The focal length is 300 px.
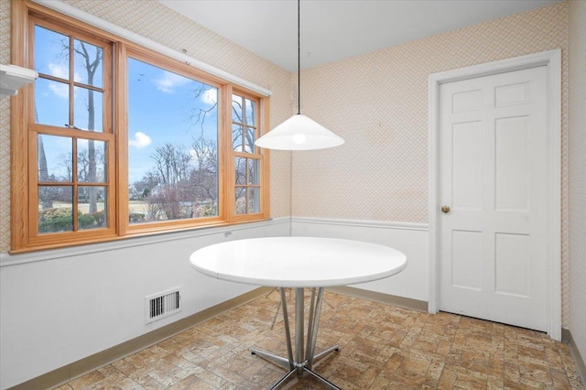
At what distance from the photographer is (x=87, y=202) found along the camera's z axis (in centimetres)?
210

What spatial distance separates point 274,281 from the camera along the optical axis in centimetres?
129

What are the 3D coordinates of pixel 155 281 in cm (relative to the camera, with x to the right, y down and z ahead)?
(-109, 68, 239)

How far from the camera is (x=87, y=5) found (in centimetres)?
200

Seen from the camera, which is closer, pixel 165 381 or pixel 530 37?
pixel 165 381

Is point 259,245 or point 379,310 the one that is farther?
point 379,310

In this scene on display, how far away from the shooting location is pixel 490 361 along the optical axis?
6.98ft

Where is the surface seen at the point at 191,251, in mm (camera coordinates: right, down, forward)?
(-898, 500, 2695)

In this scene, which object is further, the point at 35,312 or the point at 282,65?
the point at 282,65

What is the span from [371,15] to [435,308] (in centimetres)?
279

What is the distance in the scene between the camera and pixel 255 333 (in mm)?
2545

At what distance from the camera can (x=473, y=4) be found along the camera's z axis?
2.47 meters

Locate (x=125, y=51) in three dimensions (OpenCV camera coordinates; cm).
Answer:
(-125, -108, 228)

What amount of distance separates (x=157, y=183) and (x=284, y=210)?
1691 mm

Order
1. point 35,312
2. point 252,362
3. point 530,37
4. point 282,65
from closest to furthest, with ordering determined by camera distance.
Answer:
point 35,312 < point 252,362 < point 530,37 < point 282,65

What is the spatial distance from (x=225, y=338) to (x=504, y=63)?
10.9ft

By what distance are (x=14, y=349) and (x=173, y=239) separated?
113cm

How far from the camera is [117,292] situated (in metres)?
2.15

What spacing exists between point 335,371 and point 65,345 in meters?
1.72

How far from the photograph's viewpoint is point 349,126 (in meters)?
3.52

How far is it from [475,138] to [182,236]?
2.83 meters

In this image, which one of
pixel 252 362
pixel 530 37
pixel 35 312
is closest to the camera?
pixel 35 312

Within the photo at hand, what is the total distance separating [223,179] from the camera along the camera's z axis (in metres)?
3.13
